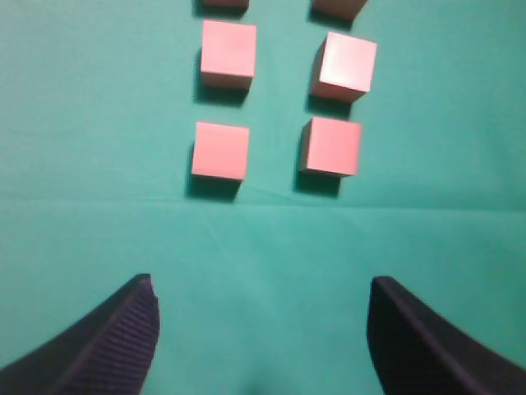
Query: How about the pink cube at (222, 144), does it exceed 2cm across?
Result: Yes
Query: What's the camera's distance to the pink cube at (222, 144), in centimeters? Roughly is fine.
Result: About 23cm.
